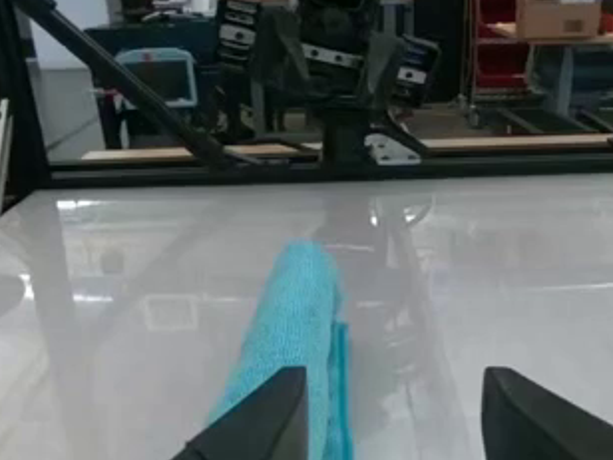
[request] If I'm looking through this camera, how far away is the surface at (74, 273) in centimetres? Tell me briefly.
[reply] The surface at (74, 273) sits about 56.6 centimeters away.
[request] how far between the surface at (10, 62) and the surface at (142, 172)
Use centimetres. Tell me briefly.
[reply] I'd say 18.1 centimeters.
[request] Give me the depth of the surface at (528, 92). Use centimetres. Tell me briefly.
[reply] It's roughly 341.1 centimeters from the lens.
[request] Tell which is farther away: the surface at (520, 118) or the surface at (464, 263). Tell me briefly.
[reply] The surface at (520, 118), it's more distant.
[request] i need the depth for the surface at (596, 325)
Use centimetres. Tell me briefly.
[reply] About 44.1 centimeters from the camera.
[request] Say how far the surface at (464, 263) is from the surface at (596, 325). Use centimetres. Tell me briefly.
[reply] Approximately 13.1 centimeters.
